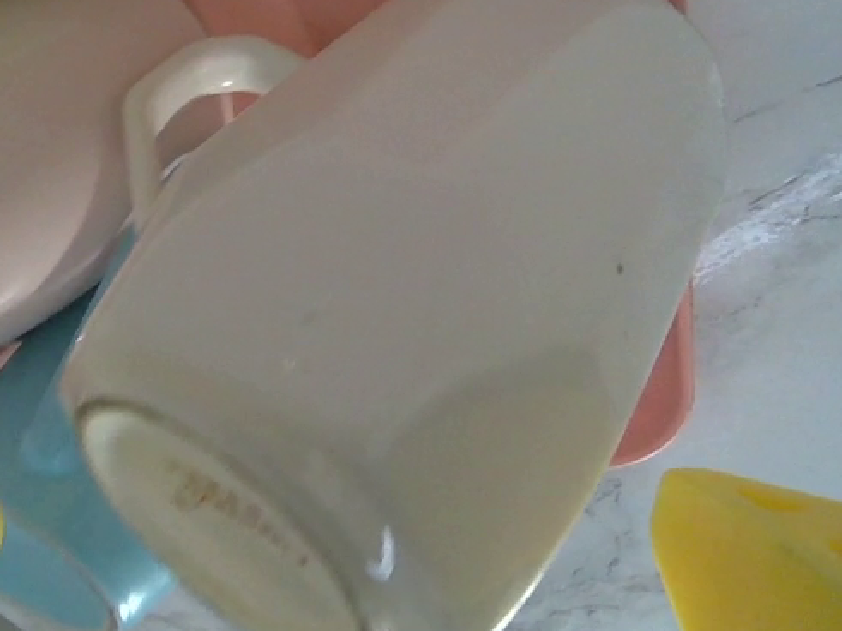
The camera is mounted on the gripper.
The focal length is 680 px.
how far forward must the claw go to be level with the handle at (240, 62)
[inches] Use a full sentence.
Looking down the gripper's axis, the fingertips are behind the handle at (240, 62) by 3 in.
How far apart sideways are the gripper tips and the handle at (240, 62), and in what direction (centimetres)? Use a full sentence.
Lining my fingers up with the handle at (240, 62) takes a sideways move of 2 cm left.
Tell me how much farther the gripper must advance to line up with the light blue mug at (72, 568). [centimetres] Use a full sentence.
Counting only the direction the gripper points, the light blue mug at (72, 568) is ahead of the jaw tips by 3 cm.
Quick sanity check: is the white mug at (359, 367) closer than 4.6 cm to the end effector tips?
yes
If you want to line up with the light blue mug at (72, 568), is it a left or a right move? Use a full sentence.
From the hand's current position, the light blue mug at (72, 568) is to the left.
